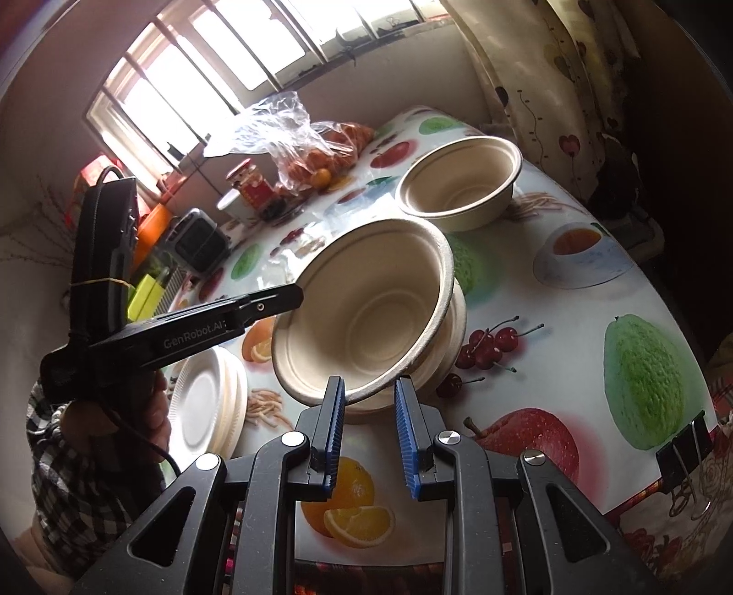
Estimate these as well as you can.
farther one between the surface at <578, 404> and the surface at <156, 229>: surface at <156, 229>
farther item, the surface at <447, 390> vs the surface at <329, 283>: surface at <329, 283>
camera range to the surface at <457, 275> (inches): 9
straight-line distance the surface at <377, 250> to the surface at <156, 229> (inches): 33
